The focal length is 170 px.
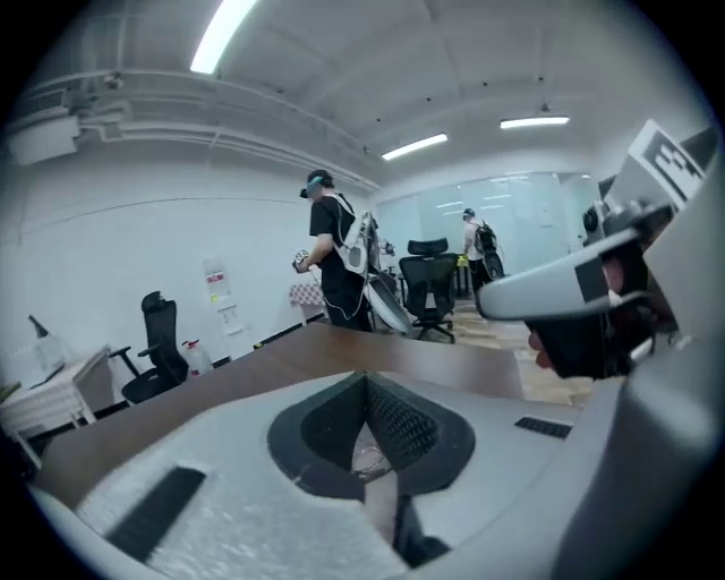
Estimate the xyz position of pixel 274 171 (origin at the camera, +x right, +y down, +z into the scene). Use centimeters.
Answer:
(-142.0, -188.2, 229.4)

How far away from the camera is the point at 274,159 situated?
198.1 cm

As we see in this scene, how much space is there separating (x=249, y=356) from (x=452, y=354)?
663 mm

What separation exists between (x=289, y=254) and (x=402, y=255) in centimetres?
274.0

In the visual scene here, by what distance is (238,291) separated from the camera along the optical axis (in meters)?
1.92

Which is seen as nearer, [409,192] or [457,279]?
[457,279]

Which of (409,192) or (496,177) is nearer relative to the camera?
(496,177)

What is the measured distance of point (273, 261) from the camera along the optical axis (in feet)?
7.69

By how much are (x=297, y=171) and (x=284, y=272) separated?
187.3 centimetres

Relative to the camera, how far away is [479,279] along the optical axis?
8.245 ft

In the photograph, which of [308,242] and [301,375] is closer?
[301,375]

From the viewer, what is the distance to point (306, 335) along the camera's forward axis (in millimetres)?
664

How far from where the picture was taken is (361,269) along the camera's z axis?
3.193 feet

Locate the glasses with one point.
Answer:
[365,458]

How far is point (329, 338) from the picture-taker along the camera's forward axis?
2.066 feet

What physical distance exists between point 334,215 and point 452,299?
4.319 ft

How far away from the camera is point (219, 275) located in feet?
5.28

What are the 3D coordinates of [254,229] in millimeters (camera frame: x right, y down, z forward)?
(-1504, -811, 2096)
